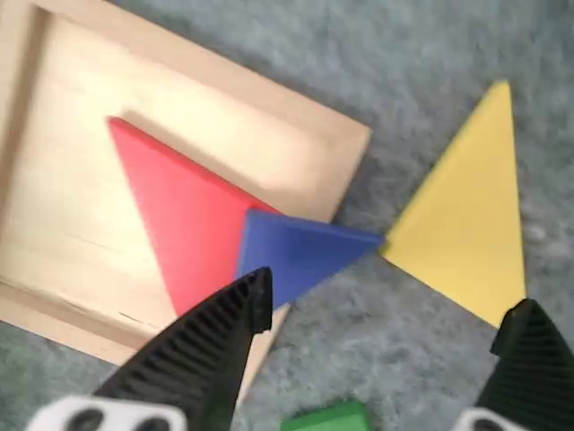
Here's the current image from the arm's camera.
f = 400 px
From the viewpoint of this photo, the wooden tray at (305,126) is 13.9 cm away.
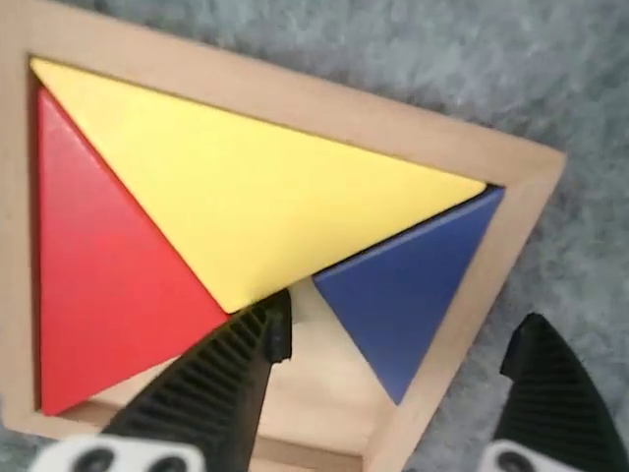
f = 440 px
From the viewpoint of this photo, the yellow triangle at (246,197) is 10.9 cm away.
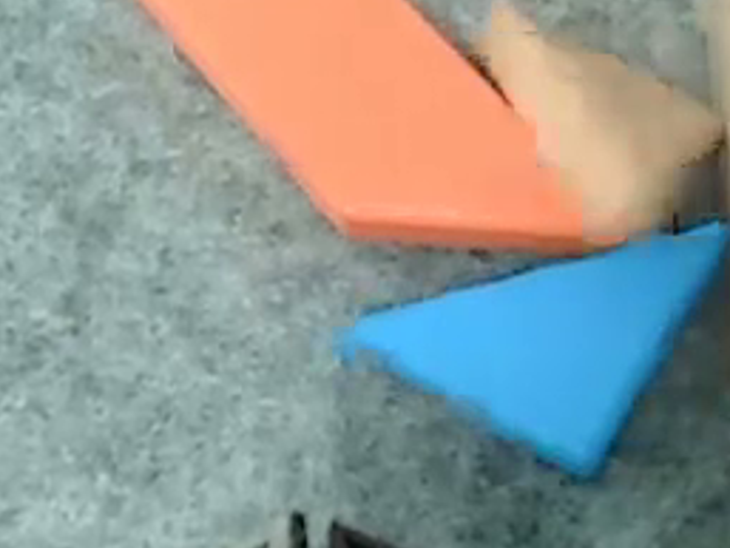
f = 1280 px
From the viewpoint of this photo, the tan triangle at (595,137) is 15.1 cm away.
